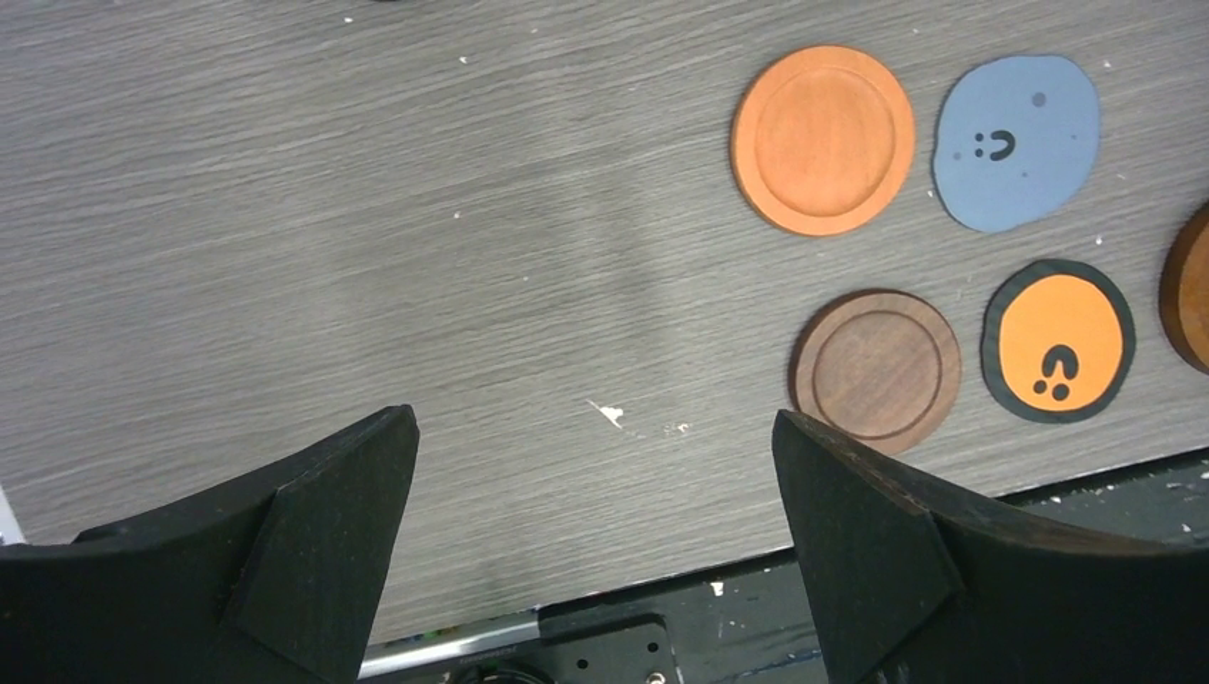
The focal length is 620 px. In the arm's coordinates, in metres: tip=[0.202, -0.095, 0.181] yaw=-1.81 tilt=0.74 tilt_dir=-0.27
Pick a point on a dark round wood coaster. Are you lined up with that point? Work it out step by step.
Dark round wood coaster: pixel (874, 376)
Spot straight below the gripper: (584, 335)
Offset right in the picture ≈ 0.150 m
Offset up in the picture ≈ -0.021 m
Picture right, in the arm's axes = (cos(yaw), sin(yaw)) = (cos(-1.81), sin(-1.81)) = (-0.237, -0.972)
Picture up, in the arm's axes = (-sin(yaw), cos(yaw)) = (0.972, -0.237)
Move = offset right · picture right + offset up · picture up = 0.150 · (-0.237, -0.972) + (-0.021) · (0.972, -0.237) = (-0.056, -0.141) m
Goal = tip + move = (0.202, -0.095) + (-0.056, -0.141) = (0.146, -0.236) m
Length of the move = √((-0.056)² + (-0.141)²) = 0.152 m
Lined up (within 0.02 m)? 0.152 ≥ 0.02, so no
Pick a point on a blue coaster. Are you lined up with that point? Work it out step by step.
Blue coaster: pixel (1018, 131)
Spot straight below the gripper: (584, 335)
Offset right in the picture ≈ 0.215 m
Offset up in the picture ≈ 0.104 m
Picture right, in the arm's axes = (cos(yaw), sin(yaw)) = (cos(-1.81), sin(-1.81)) = (-0.237, -0.972)
Picture up, in the arm's axes = (-sin(yaw), cos(yaw)) = (0.972, -0.237)
Move = offset right · picture right + offset up · picture up = 0.215 · (-0.237, -0.972) + 0.104 · (0.972, -0.237) = (0.050, -0.234) m
Goal = tip + move = (0.202, -0.095) + (0.050, -0.234) = (0.252, -0.329) m
Length of the move = √(0.050² + (-0.234)²) = 0.239 m
Lined up (within 0.02 m)? 0.239 ≥ 0.02, so no
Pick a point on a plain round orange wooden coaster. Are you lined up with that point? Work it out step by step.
Plain round orange wooden coaster: pixel (824, 120)
Spot straight below the gripper: (584, 335)
Offset right in the picture ≈ 0.116 m
Offset up in the picture ≈ 0.107 m
Picture right, in the arm's axes = (cos(yaw), sin(yaw)) = (cos(-1.81), sin(-1.81)) = (-0.237, -0.972)
Picture up, in the arm's axes = (-sin(yaw), cos(yaw)) = (0.972, -0.237)
Move = offset right · picture right + offset up · picture up = 0.116 · (-0.237, -0.972) + 0.107 · (0.972, -0.237) = (0.077, -0.138) m
Goal = tip + move = (0.202, -0.095) + (0.077, -0.138) = (0.279, -0.233) m
Length of the move = √(0.077² + (-0.138)²) = 0.158 m
Lined up (within 0.02 m)? 0.158 ≥ 0.02, so no
